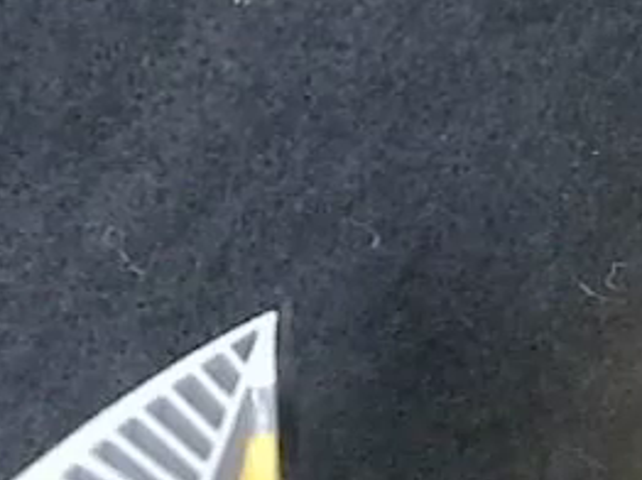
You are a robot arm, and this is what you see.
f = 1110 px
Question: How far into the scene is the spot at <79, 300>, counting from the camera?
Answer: 5.8 inches

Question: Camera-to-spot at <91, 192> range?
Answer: 5.8 inches

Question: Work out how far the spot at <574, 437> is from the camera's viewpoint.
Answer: 6.0 inches

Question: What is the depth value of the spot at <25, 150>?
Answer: 5.8 inches

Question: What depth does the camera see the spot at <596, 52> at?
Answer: 5.9 inches

